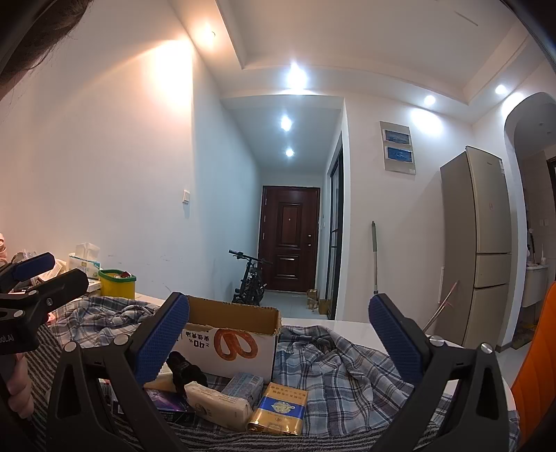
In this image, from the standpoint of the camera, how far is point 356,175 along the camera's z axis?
1627 millimetres

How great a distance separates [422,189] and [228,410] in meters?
2.00

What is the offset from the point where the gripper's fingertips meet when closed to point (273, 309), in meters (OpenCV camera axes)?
(-0.008, 0.117, 0.279)

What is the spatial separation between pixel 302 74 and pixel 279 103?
0.45m

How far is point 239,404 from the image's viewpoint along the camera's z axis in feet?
0.54

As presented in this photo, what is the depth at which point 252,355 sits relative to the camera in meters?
0.28

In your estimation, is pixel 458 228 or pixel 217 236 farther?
pixel 217 236

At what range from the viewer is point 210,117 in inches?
67.33

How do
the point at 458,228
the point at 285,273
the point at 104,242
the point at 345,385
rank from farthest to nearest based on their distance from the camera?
the point at 285,273, the point at 458,228, the point at 104,242, the point at 345,385

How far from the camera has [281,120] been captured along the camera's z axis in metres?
2.36

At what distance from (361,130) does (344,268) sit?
1221 mm

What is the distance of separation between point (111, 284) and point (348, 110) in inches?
82.77

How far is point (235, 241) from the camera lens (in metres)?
2.85

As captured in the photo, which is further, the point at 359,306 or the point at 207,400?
the point at 359,306

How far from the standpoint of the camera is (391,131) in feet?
5.26

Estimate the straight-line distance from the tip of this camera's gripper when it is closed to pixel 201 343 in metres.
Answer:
0.24

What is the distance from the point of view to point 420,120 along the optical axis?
1.58m

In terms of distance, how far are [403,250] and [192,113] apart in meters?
2.02

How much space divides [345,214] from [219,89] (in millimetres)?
1756

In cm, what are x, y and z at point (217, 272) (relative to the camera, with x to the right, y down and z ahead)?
(-65.4, 44.0, 225.9)

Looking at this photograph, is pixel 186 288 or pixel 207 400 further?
pixel 186 288

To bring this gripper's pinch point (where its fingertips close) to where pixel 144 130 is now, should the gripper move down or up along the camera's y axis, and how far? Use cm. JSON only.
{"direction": "up", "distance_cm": 60.8}

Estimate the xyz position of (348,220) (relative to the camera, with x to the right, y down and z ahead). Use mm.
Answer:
(574, -96, 1657)

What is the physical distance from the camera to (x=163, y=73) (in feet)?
3.04

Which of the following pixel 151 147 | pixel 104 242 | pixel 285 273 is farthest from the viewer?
pixel 285 273

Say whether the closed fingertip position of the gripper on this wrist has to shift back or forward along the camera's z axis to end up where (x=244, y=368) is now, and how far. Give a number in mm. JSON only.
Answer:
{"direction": "forward", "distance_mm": 148}

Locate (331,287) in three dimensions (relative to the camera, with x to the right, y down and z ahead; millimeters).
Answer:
(755, 766, 2847)
